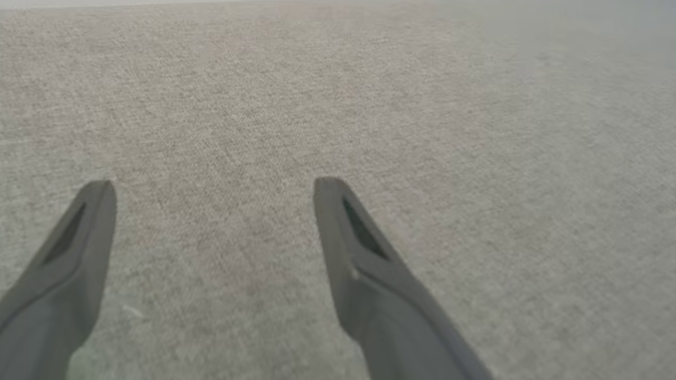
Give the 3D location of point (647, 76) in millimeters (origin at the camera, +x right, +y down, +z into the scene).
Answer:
(186, -71, 337)

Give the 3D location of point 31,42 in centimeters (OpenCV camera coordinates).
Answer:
(-12.6, -6.0, 18.1)

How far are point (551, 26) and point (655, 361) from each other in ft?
0.98

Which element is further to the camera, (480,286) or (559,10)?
(559,10)

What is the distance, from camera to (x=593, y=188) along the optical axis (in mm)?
203

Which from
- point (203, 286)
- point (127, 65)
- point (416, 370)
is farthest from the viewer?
point (127, 65)

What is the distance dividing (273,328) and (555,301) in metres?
0.08

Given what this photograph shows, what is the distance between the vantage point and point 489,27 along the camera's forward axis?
0.35 m

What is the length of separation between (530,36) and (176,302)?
12.51 inches

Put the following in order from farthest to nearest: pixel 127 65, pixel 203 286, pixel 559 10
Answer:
pixel 559 10 → pixel 127 65 → pixel 203 286

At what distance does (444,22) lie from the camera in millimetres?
336

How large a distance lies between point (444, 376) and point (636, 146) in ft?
0.69

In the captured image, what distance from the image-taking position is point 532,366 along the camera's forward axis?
13.5cm

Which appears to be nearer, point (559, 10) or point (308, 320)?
point (308, 320)

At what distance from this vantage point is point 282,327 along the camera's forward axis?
119mm

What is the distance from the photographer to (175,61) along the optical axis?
0.20m

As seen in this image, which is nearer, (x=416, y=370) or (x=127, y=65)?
(x=416, y=370)

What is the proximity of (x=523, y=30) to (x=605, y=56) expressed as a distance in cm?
5.2

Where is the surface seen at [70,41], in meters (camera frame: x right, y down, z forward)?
(-0.114, -0.063, 0.191)

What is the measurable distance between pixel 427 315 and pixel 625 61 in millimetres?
343

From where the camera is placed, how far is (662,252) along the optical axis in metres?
0.18

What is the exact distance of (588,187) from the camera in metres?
0.20

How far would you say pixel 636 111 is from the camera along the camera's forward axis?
0.28 m
